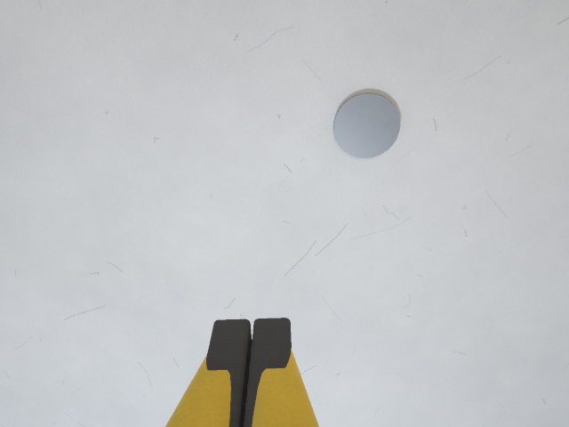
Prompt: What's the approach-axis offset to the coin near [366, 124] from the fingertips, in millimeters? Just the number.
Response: 94

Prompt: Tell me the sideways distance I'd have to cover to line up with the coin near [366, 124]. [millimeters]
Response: right by 38

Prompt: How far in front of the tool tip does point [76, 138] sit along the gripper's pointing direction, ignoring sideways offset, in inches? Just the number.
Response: 3.9

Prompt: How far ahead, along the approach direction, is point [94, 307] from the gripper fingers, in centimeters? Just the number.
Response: 10.2

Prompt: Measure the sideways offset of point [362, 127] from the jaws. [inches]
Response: right by 1.4

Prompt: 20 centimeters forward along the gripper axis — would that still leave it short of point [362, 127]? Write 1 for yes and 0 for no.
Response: 0

